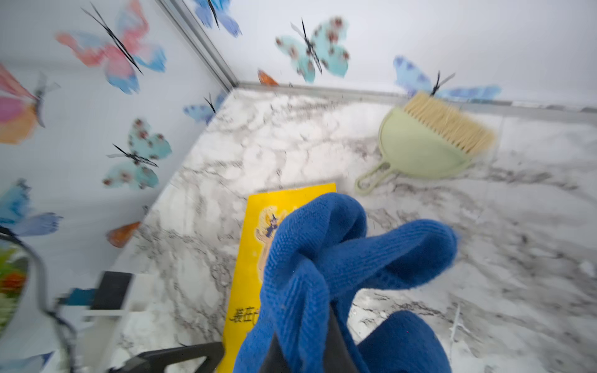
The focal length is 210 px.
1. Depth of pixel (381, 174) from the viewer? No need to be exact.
Pixel (381, 174) sits about 28 cm away.
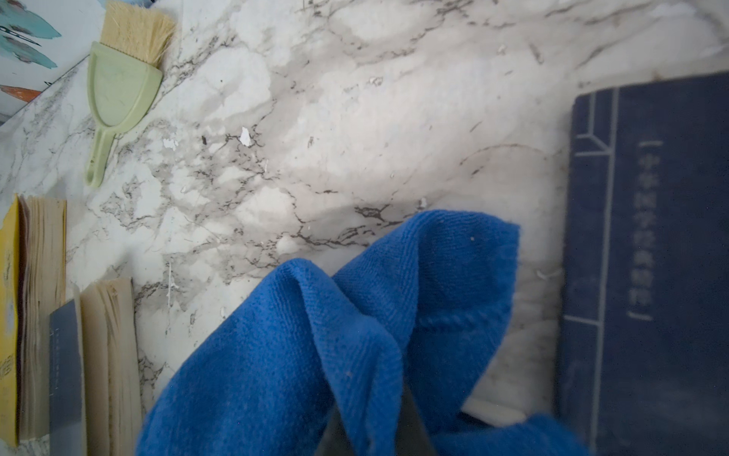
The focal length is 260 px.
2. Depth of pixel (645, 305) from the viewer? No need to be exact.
Pixel (645, 305) sits about 7 cm away.
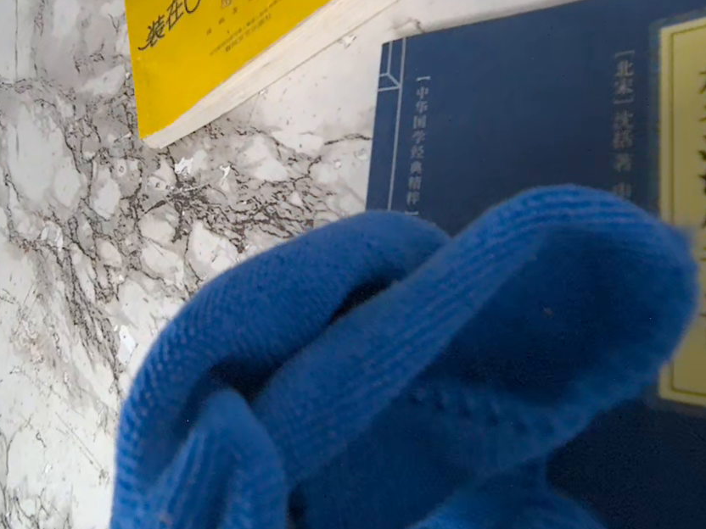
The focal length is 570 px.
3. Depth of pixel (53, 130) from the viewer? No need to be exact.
Pixel (53, 130) sits about 34 cm away.
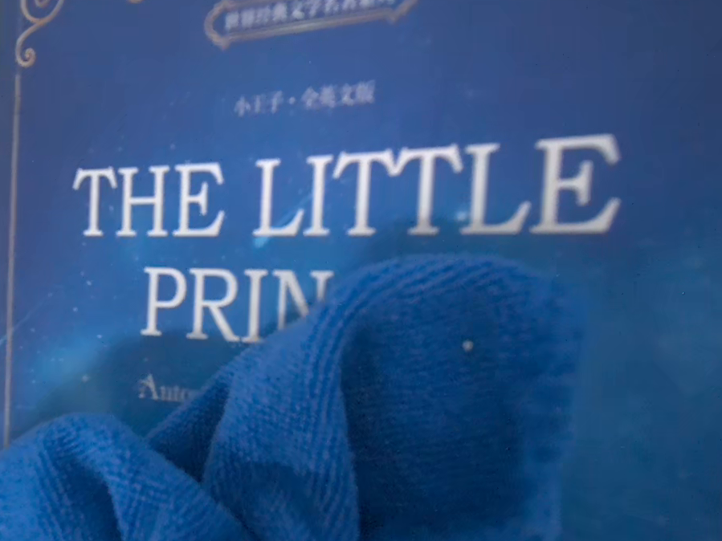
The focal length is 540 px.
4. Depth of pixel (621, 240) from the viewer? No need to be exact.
Pixel (621, 240) sits about 10 cm away.
